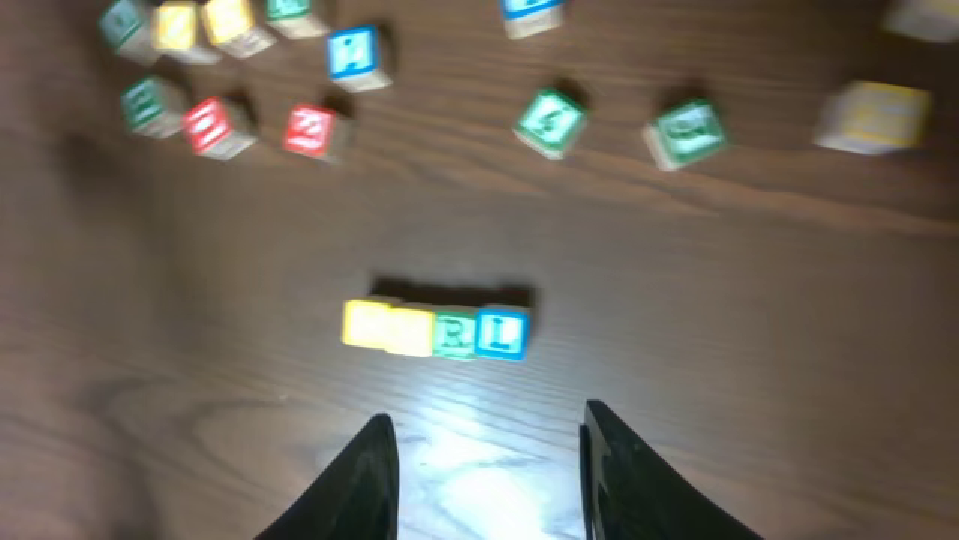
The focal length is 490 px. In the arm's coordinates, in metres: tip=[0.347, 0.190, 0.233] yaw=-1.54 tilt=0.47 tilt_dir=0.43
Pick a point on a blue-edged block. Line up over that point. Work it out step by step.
Blue-edged block: at (501, 321)
Spot straight below the gripper: (545, 319)
Gap right in the picture ≈ -0.026 m
Gap up in the picture ≈ 0.001 m
Picture right, in the arm's axes = (cos(yaw), sin(yaw)) = (cos(-1.54), sin(-1.54)) = (0.031, -1.000)
Picture up, in the arm's axes = (-sin(yaw), cos(yaw)) = (1.000, 0.031)
Move = gap right × picture right + gap up × picture up = -0.026 × (0.031, -1.000) + 0.001 × (1.000, 0.031) = (0.000, 0.026) m
New position = tip + move = (0.347, 0.190) + (0.000, 0.026) = (0.347, 0.216) m
Length of the move = √(0.000² + 0.026²) = 0.026 m
Already lined up (within 0.02 m)? 0.026 ≥ 0.02, so no
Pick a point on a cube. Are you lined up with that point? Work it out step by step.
Cube: at (874, 114)
Spot straight below the gripper: (545, 319)
Gap right in the picture ≈ 0.178 m
Gap up in the picture ≈ 0.119 m
Picture right, in the arm's axes = (cos(yaw), sin(yaw)) = (cos(-1.54), sin(-1.54)) = (0.031, -1.000)
Picture up, in the arm's axes = (-sin(yaw), cos(yaw)) = (1.000, 0.031)
Move = gap right × picture right + gap up × picture up = 0.178 × (0.031, -1.000) + 0.119 × (1.000, 0.031) = (0.125, -0.174) m
New position = tip + move = (0.347, 0.190) + (0.125, -0.174) = (0.472, 0.016) m
Length of the move = √(0.125² + (-0.174)²) = 0.214 m
Lined up (within 0.02 m)? 0.214 ≥ 0.02, so no
